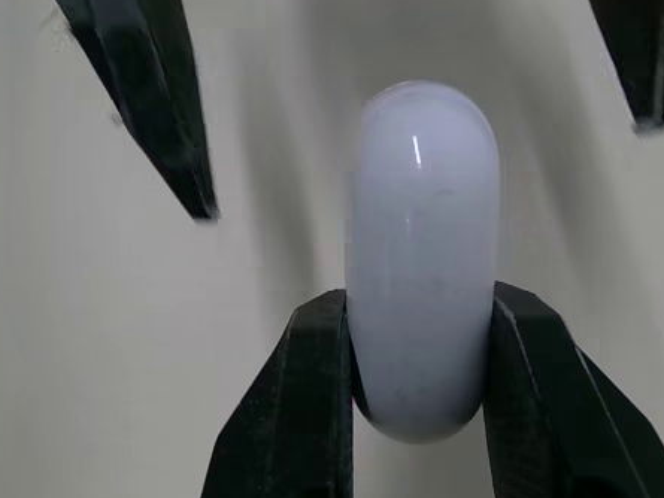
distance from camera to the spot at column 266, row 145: 0.176m
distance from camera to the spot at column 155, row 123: 0.089m
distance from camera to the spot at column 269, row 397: 0.068m
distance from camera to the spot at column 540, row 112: 0.177m
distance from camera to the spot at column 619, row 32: 0.095m
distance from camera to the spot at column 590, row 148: 0.174m
